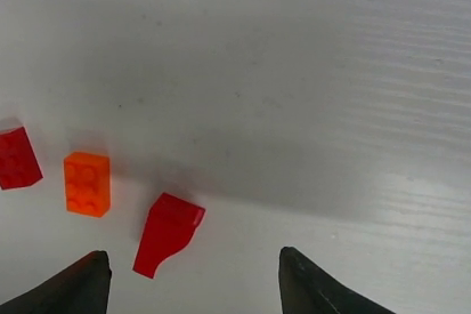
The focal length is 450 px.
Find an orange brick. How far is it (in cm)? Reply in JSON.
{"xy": [87, 172], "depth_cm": 17.9}
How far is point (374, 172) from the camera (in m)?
0.159
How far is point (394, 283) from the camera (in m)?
0.176
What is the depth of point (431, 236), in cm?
16.4
